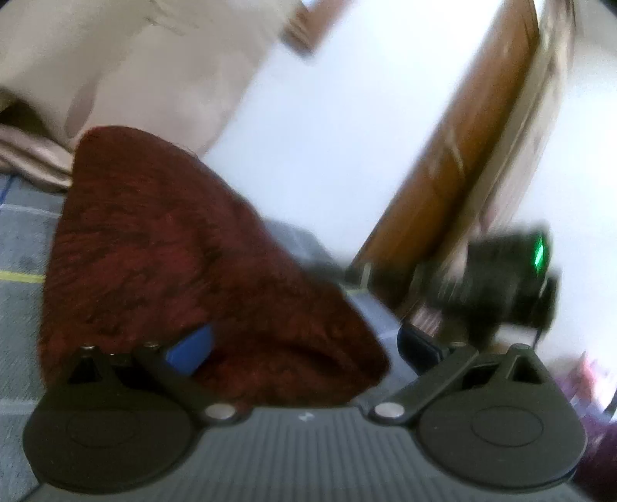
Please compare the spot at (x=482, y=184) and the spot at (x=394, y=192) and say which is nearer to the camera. The spot at (x=394, y=192).
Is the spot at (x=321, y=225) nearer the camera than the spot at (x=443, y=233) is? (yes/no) Yes.
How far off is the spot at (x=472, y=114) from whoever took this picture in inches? 30.8 in.
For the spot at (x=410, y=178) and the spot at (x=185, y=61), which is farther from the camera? The spot at (x=410, y=178).
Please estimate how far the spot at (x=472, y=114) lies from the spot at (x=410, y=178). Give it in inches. 14.6 in.
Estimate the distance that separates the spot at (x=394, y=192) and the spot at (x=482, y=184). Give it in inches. 20.0 in.
